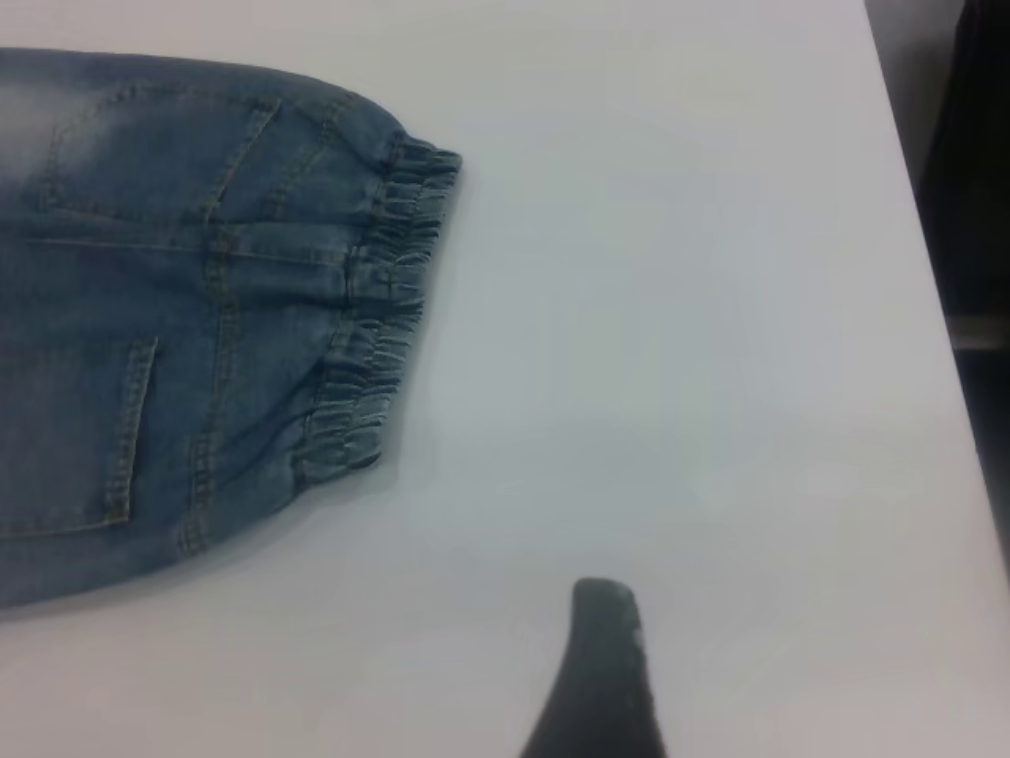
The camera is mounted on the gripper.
[request] Let's figure out how wide the stitched hem is. Use inches. Reply in plain English.
[reply] Edge to edge, the stitched hem spans 1.6 inches.
